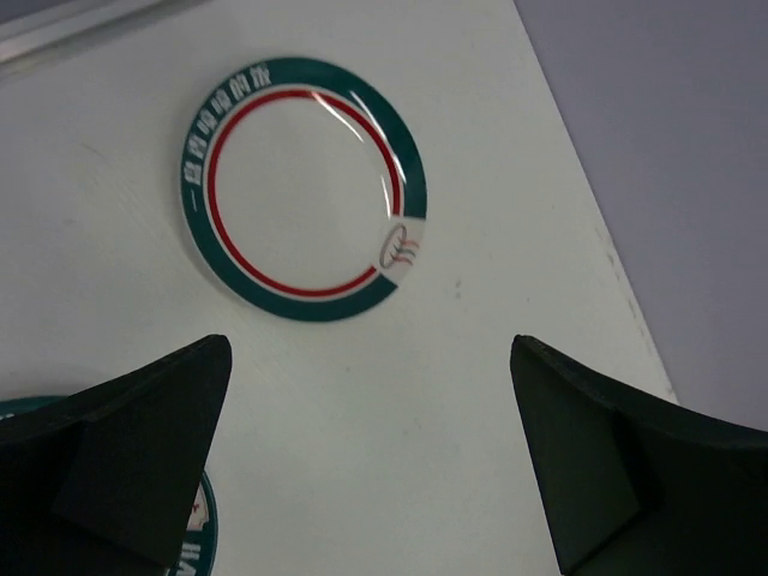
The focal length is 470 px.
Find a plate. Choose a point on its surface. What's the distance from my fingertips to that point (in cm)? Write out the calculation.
Where the fingertips would meet: pixel (369, 346), depth ≈ 14.9 cm
Plate: pixel (305, 185), depth ≈ 36.2 cm
Forward = object depth - fingertip depth = 36.2 - 14.9 = 21.3 cm
Right of the fingertips ≈ -5.8 cm
Down from the fingertips ≈ -10.1 cm
Distance = sqrt(forward^2 + right^2 + down^2) = sqrt(21.3^2 + (-5.8)^2 + (-10.1)^2) = 24.3 cm
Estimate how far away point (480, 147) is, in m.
0.467
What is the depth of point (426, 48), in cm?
43.3
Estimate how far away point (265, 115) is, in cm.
34.4
